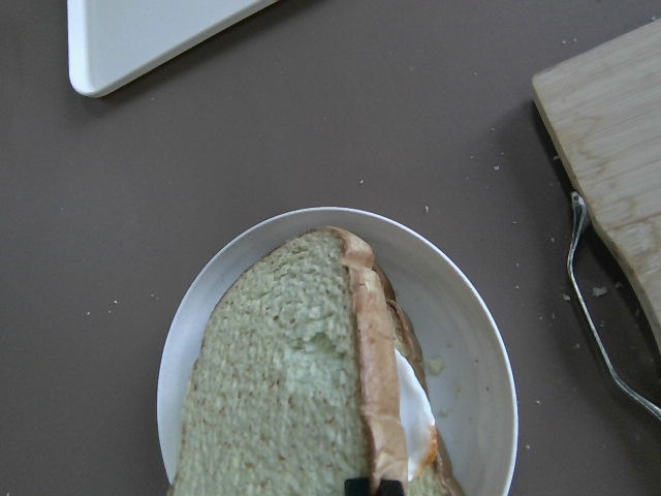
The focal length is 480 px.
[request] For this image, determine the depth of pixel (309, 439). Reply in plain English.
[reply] Approximately 175 mm.
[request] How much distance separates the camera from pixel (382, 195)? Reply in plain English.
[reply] Approximately 279 mm.
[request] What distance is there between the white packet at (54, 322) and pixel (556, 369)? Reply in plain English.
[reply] I don't see any white packet in this image.
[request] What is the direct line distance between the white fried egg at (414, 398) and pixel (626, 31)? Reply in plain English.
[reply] Approximately 210 mm.
